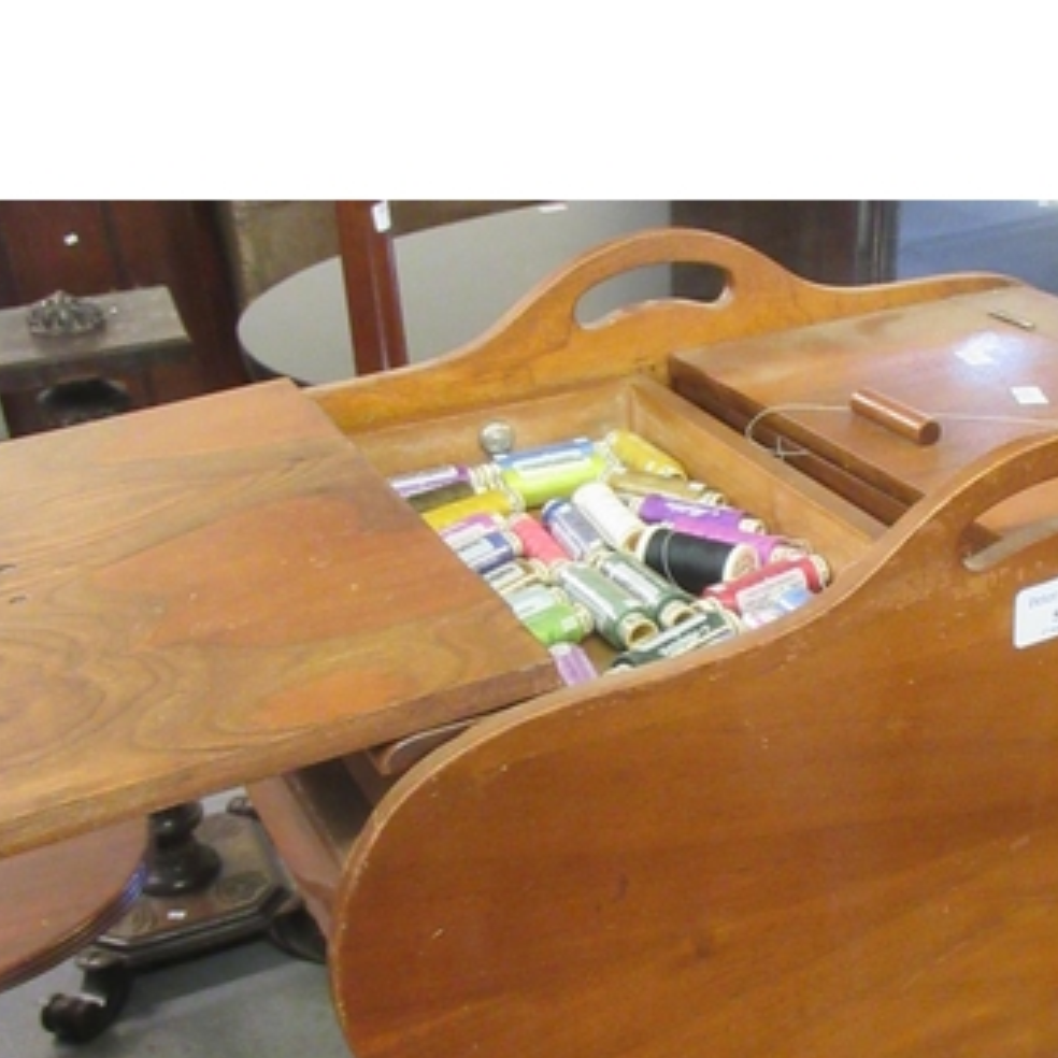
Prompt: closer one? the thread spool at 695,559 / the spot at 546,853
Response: For the thread spool at 695,559 versus the spot at 546,853, closer to the camera is the spot at 546,853.

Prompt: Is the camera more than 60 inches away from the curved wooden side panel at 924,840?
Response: No

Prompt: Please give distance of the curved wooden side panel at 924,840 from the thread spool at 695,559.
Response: As the crow flies, the curved wooden side panel at 924,840 to the thread spool at 695,559 is 8.3 inches.

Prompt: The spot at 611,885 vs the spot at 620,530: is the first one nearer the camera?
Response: Yes

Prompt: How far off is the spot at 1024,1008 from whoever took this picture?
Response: The camera's distance to the spot at 1024,1008 comes out to 36.8 inches.

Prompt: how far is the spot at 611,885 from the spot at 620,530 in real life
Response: From the spot at 620,530 to the spot at 611,885 it is 10.7 inches.

